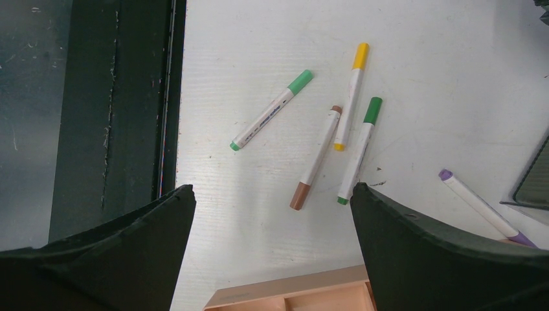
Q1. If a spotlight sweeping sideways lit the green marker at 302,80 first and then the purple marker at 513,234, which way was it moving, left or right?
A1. right

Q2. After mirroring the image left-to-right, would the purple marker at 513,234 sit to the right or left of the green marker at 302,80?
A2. left

